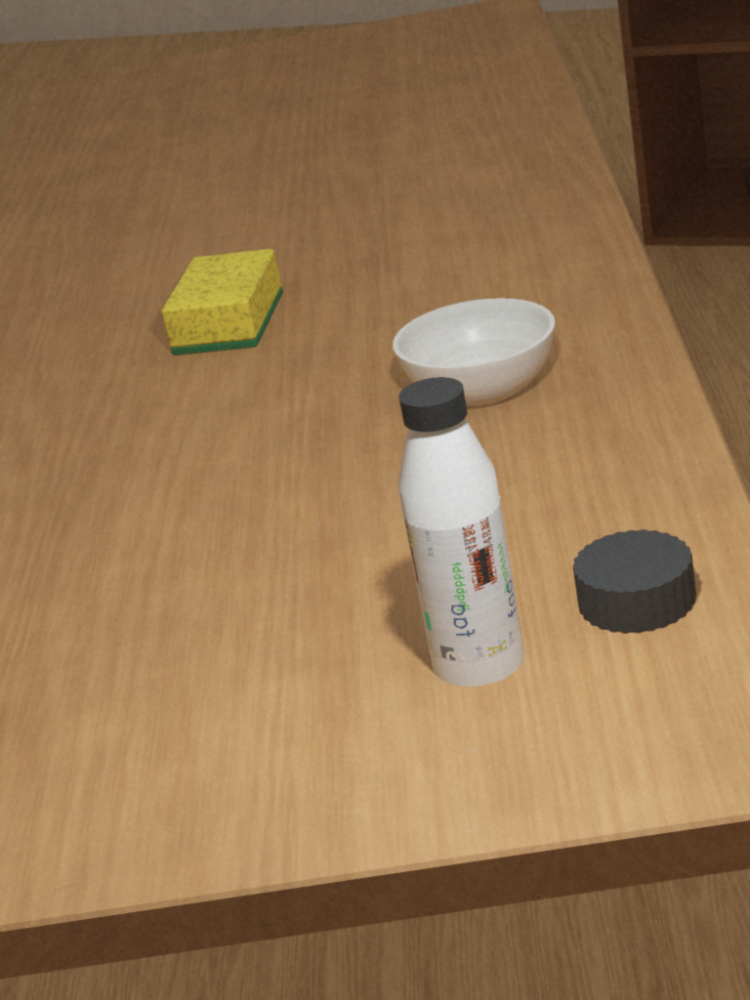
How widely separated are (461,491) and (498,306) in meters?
0.382

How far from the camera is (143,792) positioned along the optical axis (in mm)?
848

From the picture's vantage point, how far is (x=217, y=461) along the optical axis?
1143 millimetres

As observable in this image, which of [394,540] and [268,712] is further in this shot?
[394,540]

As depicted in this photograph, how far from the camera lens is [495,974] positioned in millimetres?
1572

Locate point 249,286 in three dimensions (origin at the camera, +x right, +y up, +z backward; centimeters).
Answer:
(-9.0, 15.4, -129.9)

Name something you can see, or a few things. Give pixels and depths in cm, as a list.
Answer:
- cap (635, 581): 88.9 cm
- bottle (457, 539): 83.7 cm

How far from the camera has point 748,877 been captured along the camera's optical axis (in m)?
1.623

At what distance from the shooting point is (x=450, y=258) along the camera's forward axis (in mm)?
1381

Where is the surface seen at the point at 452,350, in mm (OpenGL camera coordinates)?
(51, 99, -1192)

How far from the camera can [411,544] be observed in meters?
0.854

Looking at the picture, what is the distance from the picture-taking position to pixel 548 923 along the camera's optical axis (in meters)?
1.617

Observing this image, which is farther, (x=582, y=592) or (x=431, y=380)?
(x=582, y=592)

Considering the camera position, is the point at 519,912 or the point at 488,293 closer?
the point at 488,293

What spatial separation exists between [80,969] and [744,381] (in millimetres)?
1278

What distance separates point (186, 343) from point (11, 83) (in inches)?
144.36

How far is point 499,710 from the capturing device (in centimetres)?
85.6

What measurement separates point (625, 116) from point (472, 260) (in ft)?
7.674
